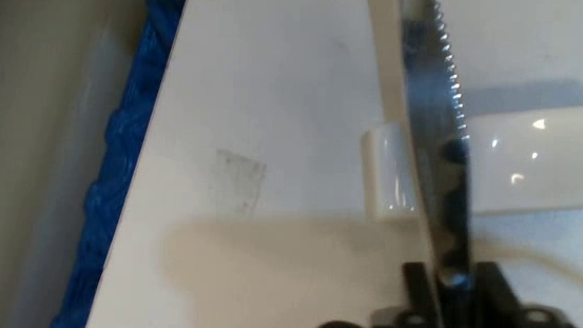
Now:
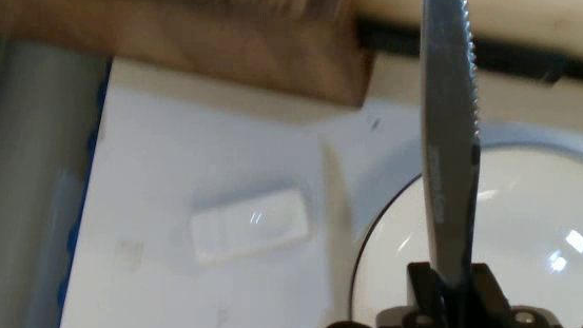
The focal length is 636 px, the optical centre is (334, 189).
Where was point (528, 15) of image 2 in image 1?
out of view
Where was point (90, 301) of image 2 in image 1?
[156, 254]
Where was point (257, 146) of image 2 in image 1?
[511, 11]
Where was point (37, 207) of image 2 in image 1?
[68, 74]
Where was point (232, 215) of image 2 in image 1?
hidden
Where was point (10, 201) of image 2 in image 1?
[29, 59]
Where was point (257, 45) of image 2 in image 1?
out of view
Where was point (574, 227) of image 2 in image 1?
out of view
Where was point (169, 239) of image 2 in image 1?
[314, 167]
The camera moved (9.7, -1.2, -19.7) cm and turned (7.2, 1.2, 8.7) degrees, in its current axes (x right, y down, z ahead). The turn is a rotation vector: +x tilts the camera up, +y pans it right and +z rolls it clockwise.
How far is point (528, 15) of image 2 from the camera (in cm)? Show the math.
Match in image 1: out of view, so can't triangulate
Depth ≈ 30.7 cm
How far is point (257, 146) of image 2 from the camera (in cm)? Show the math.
Match in image 1: (511, 11)
Lens distortion: small
Corrected for the turn = (511, 11) rotated by (-7.2, -1.2, -8.7) degrees = (470, 72)
Shift in x = 470 − 257 = 213 px
Pixels from centre = 470 − 334 = 136 px
Depth = (focal length × move right − pixels from centre × move ahead) ÷ shift = (636 × 9.7 − 136 × (-19.7)) ÷ 213 = (6169.2 − (-2679.2)) ÷ 213 = 8848.4 ÷ 213 = 41.5 cm
